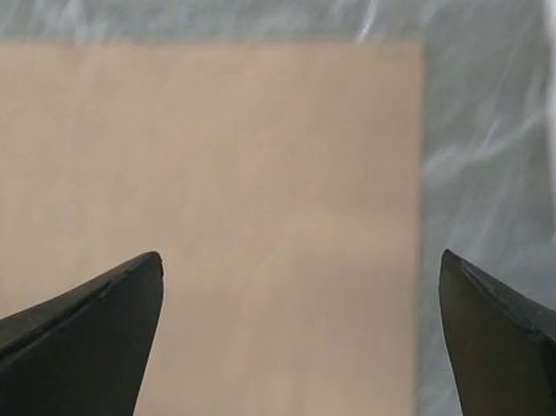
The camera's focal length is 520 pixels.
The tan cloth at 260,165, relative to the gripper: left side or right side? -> left
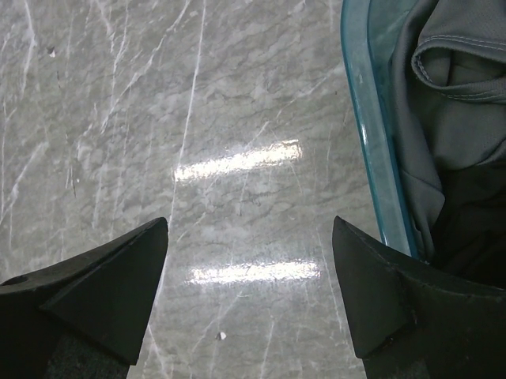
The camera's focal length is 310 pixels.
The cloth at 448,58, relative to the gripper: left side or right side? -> right
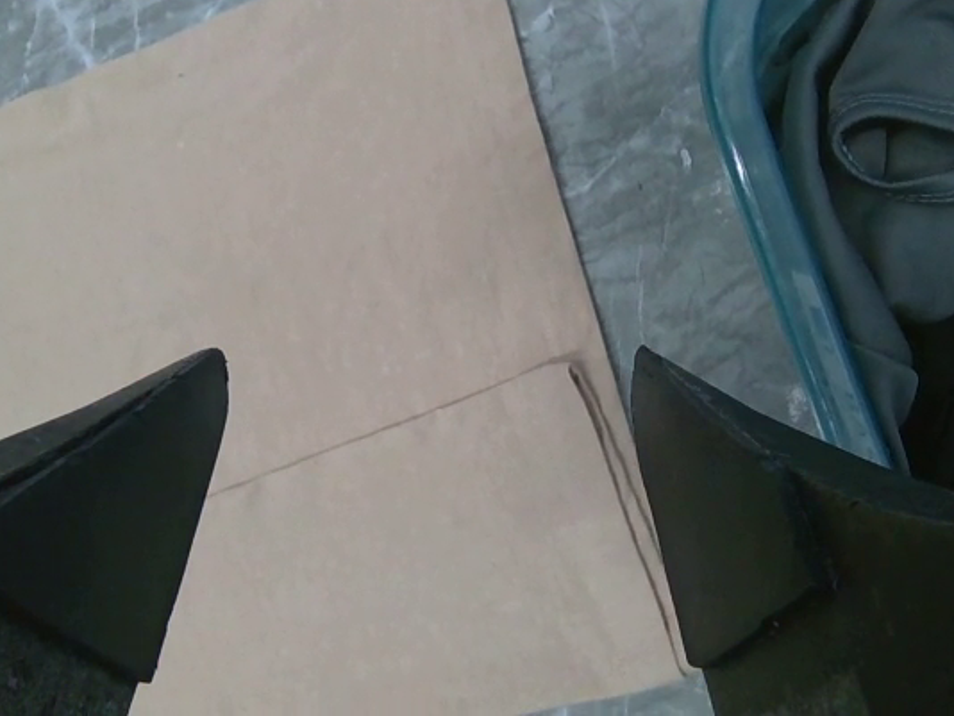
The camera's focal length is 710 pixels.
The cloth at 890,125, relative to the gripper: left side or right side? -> right
